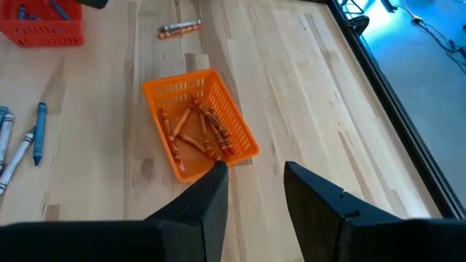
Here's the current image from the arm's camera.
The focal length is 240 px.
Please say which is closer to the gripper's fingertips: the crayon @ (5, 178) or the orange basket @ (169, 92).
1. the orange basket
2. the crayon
1
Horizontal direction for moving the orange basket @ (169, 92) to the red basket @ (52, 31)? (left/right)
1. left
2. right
1
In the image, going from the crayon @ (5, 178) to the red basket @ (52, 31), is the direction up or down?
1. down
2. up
2
